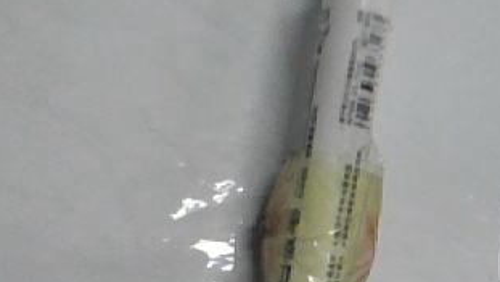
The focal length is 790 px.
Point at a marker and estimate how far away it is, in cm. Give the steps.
Pixel: (322, 210)
Edges: (264, 217), (377, 232)
Span in pixels = √((377 - 264)² + (232 - 217)²) = 114 px
True span ≈ 2.7 cm
Depth = focal length × true span / span in pixels = 790 × 2.7 / 114 = 18.7 cm
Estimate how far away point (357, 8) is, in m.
0.17
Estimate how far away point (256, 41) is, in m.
0.19
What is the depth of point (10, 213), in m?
0.17
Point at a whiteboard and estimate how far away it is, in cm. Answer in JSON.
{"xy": [76, 66], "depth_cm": 17.4}
